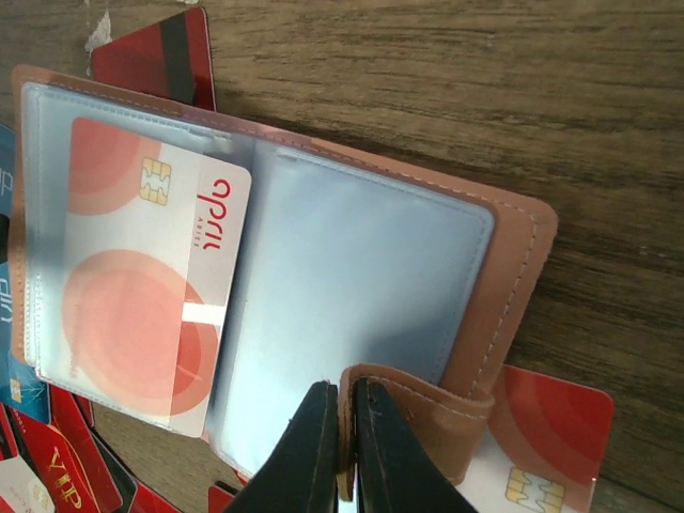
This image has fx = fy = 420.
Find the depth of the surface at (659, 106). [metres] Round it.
About 0.07 m
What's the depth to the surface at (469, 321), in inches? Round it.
About 3 in
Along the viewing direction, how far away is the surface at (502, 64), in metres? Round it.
About 0.08 m
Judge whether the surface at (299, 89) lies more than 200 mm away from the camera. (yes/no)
No
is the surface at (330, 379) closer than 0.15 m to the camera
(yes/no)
Yes
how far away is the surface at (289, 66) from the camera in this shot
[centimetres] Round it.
About 11 cm
